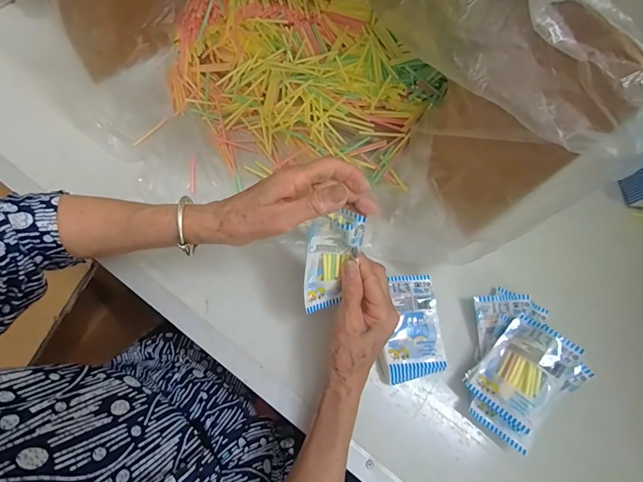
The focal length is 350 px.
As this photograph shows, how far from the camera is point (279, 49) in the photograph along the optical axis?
1.607 ft

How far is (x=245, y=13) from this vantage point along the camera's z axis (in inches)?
18.97

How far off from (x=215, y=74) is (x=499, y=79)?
39.1 centimetres

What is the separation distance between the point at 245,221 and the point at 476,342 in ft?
1.00

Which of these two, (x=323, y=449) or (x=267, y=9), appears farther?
(x=267, y=9)

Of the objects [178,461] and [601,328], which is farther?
[601,328]

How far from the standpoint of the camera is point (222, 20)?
19.16 inches

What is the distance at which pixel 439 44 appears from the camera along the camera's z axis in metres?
0.28

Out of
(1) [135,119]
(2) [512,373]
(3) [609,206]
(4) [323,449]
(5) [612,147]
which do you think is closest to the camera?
(5) [612,147]

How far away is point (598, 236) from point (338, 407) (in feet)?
1.45

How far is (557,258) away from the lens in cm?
53.1

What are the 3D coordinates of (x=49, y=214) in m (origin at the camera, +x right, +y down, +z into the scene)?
(-0.237, -0.023, 0.293)

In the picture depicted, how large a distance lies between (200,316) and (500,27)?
1.268 ft

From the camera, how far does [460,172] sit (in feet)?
1.21

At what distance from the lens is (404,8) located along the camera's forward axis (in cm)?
30.2

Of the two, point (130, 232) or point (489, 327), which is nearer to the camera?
point (130, 232)

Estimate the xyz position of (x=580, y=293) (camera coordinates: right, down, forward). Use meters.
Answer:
(0.351, 0.072, 0.499)

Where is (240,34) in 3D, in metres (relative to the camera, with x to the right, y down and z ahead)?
(-0.118, -0.300, 0.503)

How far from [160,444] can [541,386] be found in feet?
1.19

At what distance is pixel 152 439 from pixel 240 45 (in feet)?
1.64

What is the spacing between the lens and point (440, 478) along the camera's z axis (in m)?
0.37

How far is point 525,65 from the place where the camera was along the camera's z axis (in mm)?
264

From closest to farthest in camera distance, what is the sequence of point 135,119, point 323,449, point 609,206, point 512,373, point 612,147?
point 612,147, point 323,449, point 512,373, point 135,119, point 609,206
